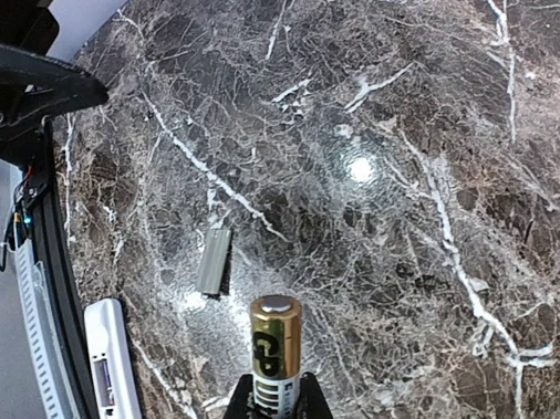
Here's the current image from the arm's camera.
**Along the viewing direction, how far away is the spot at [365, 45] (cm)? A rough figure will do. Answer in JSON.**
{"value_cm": 31}

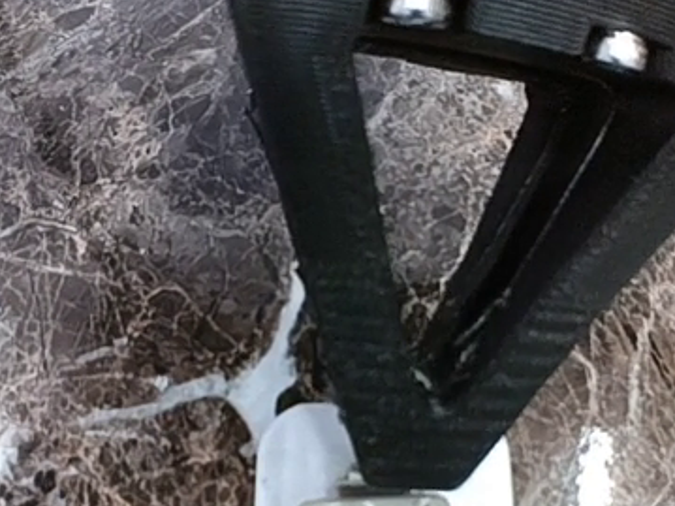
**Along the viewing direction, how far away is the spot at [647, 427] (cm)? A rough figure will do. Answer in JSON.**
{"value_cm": 13}

